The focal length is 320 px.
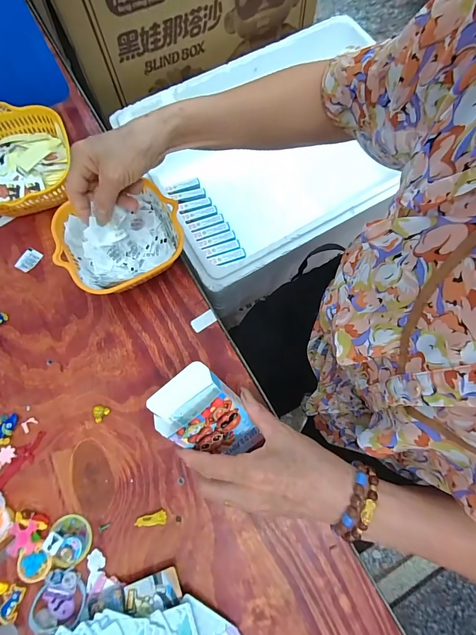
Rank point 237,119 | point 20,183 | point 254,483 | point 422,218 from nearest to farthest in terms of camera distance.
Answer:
point 422,218, point 254,483, point 237,119, point 20,183

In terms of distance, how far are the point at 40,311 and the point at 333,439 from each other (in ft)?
1.35

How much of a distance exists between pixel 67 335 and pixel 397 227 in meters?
0.38

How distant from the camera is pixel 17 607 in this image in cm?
33.0

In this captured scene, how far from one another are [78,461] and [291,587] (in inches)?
10.14

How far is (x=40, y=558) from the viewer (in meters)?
0.34

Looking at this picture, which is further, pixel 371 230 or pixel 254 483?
pixel 254 483

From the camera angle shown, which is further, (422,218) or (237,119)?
(237,119)

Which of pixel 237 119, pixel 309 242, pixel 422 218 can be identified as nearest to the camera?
pixel 422 218

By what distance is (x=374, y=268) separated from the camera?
23.8cm

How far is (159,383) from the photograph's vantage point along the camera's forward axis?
384 millimetres

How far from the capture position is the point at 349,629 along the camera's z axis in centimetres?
33.7

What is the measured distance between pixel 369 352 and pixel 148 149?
0.914ft

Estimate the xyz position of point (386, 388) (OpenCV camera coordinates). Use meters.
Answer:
(0.126, 0.059, 0.278)

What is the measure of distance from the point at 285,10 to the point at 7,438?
2.978 ft

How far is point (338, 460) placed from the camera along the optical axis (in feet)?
0.94

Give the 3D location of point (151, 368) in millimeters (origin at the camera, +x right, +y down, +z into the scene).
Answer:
(-105, 60, 389)

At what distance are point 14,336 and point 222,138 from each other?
1.139 ft

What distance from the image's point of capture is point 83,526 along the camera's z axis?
0.35 m

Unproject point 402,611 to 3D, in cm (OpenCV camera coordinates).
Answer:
(43.5, 77.1, 90.4)

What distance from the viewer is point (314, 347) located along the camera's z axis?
43.0 centimetres

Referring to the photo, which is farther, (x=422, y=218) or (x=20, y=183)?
(x=20, y=183)

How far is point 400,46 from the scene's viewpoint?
0.23 m
